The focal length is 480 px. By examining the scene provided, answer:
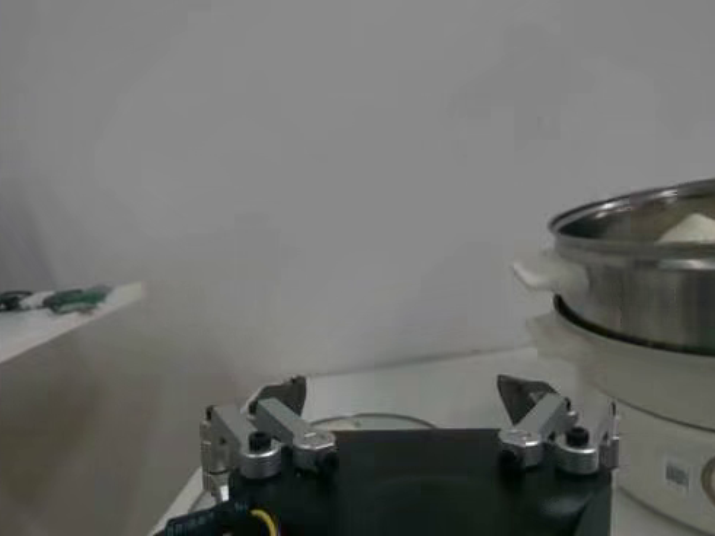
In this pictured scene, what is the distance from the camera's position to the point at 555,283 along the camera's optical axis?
0.356m

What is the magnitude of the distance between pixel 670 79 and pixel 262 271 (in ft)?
2.036

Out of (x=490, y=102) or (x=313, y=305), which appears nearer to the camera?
(x=490, y=102)

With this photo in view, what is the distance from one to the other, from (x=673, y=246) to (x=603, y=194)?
1.310ft

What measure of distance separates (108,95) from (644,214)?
732mm

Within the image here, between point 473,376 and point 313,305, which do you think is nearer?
point 473,376

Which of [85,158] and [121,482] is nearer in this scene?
[85,158]

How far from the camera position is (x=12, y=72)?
2.409 ft

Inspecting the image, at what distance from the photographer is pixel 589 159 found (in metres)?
0.635

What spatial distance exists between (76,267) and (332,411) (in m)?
0.487

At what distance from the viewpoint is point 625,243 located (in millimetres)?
304

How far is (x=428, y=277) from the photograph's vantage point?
70.6 centimetres

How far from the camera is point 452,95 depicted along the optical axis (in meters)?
0.644

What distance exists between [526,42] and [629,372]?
1.532 feet

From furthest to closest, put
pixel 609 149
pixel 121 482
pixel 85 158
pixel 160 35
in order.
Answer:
pixel 121 482 → pixel 85 158 → pixel 160 35 → pixel 609 149

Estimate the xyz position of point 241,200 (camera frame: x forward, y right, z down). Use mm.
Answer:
(723, -173, -101)

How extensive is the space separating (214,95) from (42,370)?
563 millimetres

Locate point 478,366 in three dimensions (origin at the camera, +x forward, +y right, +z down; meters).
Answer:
(0.675, 0.173, 0.140)

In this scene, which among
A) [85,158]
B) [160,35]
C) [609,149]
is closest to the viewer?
[609,149]

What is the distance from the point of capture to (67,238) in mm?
780

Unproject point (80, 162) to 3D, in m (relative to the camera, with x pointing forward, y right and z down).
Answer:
(0.748, -0.423, -0.161)

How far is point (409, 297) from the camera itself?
717mm

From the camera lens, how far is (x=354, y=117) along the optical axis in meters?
0.670
